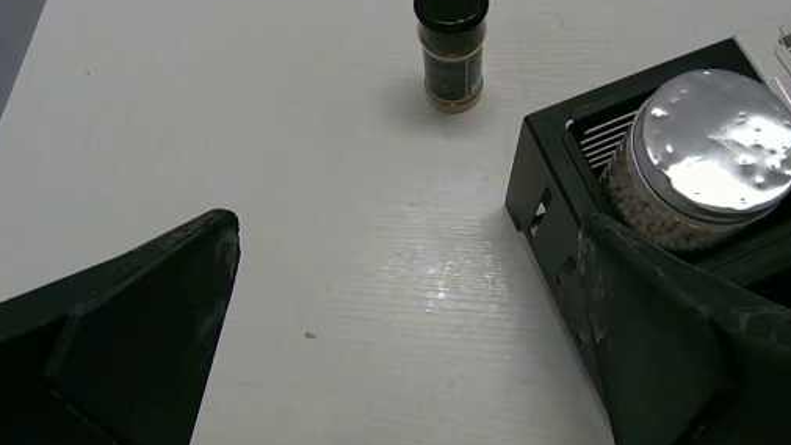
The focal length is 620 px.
**Question:** Left/right offset of the spice jar with respect to the end effector?
**Answer:** Right by 1.8 cm

**Question:** How far should I advance the hand so its fingertips are level with the spice jar?
**Answer:** About 18.2 cm

